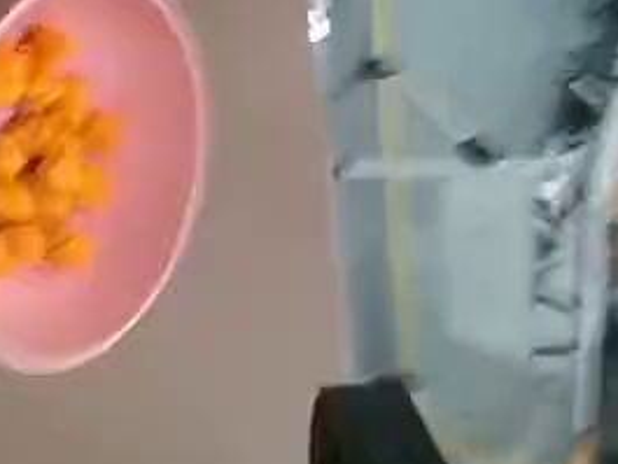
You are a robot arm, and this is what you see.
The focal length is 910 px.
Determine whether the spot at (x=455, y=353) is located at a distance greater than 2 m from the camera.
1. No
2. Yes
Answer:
2
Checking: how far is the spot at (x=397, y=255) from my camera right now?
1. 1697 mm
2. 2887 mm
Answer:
2
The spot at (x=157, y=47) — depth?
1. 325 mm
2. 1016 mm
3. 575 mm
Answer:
1
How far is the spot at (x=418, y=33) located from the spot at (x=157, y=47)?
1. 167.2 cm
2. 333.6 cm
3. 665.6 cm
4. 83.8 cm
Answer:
2
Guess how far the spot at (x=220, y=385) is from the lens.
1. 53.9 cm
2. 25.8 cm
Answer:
1
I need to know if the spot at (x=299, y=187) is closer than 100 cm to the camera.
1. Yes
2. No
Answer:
1
